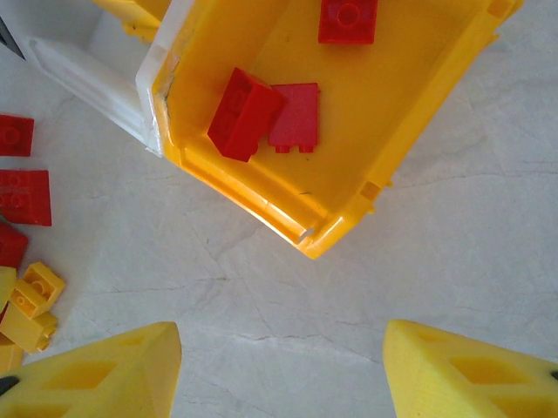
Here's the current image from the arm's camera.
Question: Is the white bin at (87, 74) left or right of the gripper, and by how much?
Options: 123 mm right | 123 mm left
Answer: 123 mm left

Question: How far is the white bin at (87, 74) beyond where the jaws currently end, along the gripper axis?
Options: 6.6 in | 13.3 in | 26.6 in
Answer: 6.6 in

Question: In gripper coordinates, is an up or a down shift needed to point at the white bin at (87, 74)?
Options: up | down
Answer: up

